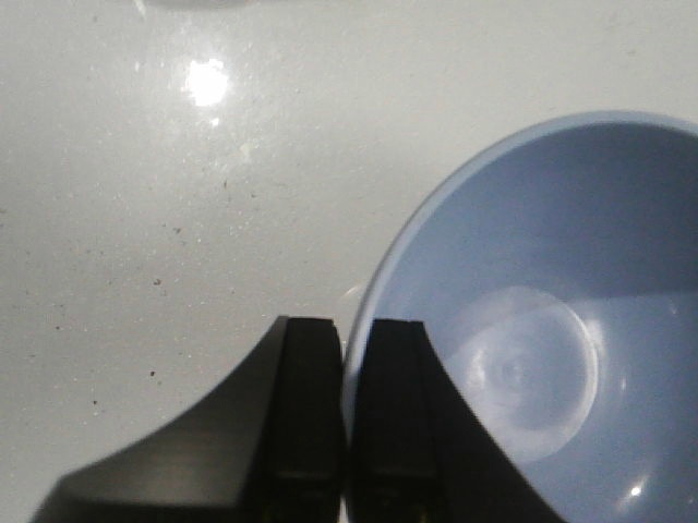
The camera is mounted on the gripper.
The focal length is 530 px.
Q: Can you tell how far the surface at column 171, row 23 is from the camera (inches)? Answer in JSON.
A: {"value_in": 9.6}
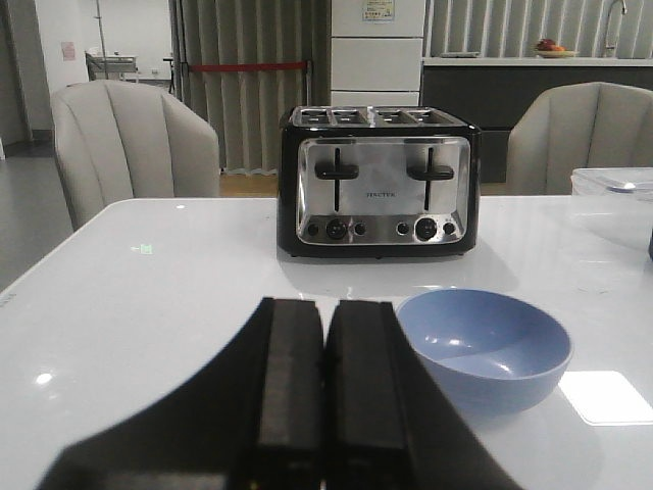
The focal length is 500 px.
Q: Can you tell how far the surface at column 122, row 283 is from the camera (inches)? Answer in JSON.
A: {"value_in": 23.3}
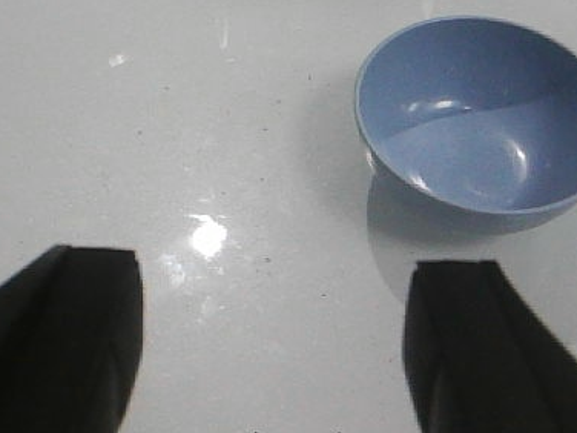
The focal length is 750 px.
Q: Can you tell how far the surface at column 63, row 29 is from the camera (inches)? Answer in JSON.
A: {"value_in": 19.4}
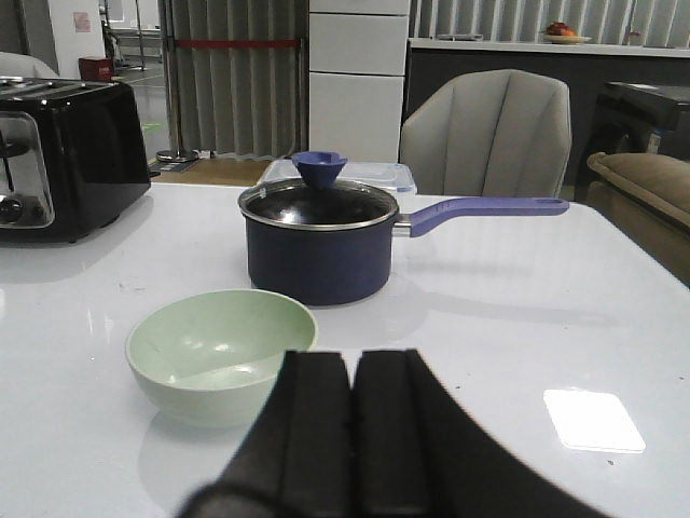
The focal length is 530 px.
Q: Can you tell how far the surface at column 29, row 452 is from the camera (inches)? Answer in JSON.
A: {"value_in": 13.9}
